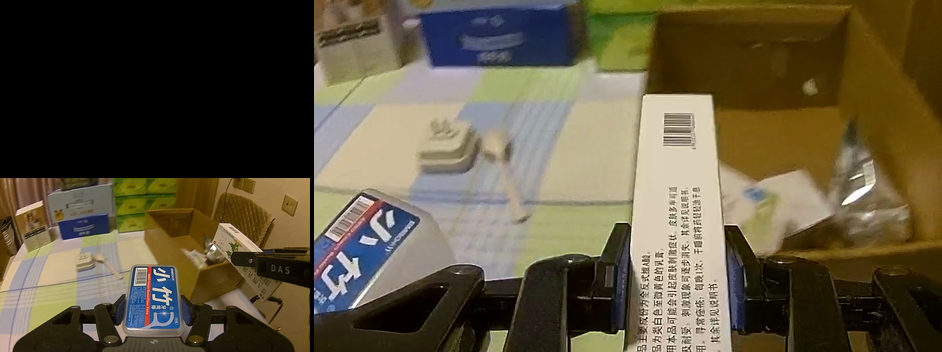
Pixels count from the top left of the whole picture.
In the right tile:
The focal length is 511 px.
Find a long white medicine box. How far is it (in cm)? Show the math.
Position in the image: (677, 223)
Endpoints: (631, 235), (724, 235)
Span in the image = 724 - 631 = 93 px
Real span: about 2.3 cm
Depth = focal length * real span / span in the image = 511 * 2.3 / 93 = 12.6 cm
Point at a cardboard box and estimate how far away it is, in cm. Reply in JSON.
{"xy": [883, 110], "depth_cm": 43.3}
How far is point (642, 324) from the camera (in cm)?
10.6
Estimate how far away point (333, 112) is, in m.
0.601
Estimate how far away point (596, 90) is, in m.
0.630
